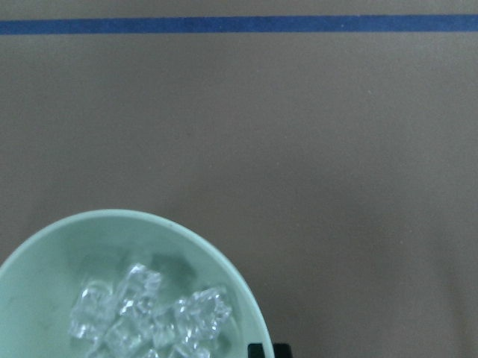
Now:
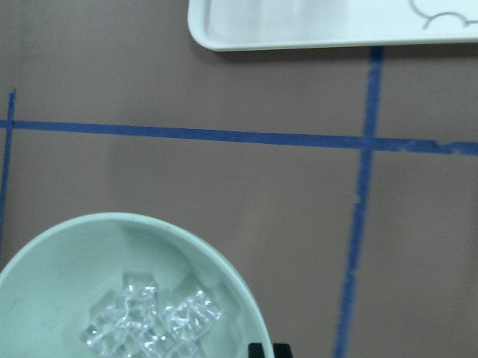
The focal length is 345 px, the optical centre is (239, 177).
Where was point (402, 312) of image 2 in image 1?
out of view
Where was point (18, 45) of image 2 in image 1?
out of view
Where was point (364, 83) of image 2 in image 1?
out of view
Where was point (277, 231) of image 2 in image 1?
[432, 167]
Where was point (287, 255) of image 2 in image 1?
[454, 203]
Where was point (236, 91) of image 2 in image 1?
out of view
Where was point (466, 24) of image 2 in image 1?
out of view
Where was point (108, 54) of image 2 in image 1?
out of view
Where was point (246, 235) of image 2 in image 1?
[377, 178]
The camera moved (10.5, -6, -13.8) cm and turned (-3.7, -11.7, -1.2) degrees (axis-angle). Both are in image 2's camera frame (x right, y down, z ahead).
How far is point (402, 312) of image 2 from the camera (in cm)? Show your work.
In image 1: out of view, so can't triangulate
Depth by eye ≈ 26.1 cm
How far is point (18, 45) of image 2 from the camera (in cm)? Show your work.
In image 1: out of view, so can't triangulate
Depth by eye ≈ 41.1 cm
